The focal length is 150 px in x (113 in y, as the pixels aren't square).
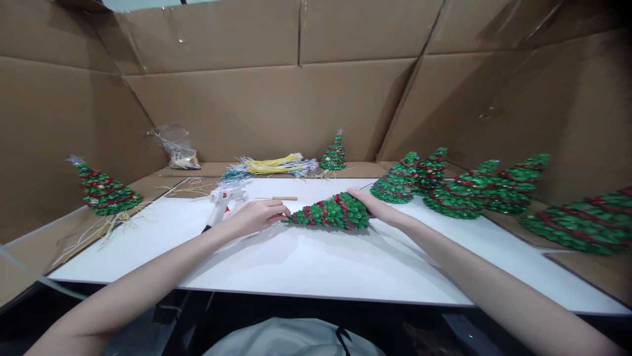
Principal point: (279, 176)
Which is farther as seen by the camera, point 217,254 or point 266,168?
point 266,168

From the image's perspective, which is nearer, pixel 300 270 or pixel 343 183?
pixel 300 270

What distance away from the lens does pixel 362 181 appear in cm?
52.6

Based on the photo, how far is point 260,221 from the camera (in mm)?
272

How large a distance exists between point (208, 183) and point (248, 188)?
0.487 feet

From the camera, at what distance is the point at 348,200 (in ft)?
0.979

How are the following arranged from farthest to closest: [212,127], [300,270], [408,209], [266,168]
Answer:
[212,127], [266,168], [408,209], [300,270]

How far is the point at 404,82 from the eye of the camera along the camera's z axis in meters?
0.483

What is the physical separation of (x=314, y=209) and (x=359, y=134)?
0.504m

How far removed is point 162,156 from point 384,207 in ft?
2.815

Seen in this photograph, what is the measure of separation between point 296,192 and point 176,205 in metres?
0.343

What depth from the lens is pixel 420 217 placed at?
0.361 meters

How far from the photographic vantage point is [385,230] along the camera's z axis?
327mm

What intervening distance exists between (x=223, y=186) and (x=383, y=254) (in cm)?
47.0

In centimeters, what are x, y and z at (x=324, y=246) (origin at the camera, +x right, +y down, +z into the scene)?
(8.7, 17.8, 29.6)

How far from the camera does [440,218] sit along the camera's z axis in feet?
1.163

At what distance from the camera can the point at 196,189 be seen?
20.08 inches

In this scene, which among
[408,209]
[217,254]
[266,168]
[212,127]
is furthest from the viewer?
[212,127]

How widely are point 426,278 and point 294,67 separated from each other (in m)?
0.736

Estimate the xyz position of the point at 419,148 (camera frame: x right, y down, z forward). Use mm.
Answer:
(558, -148, 609)

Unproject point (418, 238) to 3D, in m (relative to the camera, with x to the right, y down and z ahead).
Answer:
(0.225, 0.130, 0.247)

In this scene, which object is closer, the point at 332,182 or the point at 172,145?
the point at 332,182

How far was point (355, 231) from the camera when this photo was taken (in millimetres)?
328
